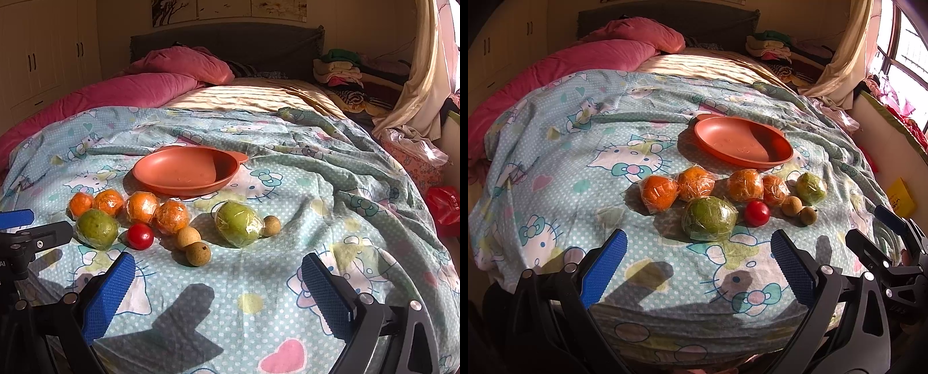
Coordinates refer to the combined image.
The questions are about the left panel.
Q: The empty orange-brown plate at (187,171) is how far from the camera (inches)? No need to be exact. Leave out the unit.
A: 12
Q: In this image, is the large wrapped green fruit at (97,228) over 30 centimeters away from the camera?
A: no
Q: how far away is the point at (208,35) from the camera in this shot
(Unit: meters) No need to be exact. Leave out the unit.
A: 1.66
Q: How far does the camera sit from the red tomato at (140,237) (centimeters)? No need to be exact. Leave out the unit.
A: 19
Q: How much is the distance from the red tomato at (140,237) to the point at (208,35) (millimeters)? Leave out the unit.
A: 2171
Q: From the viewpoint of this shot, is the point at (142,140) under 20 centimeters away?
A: no
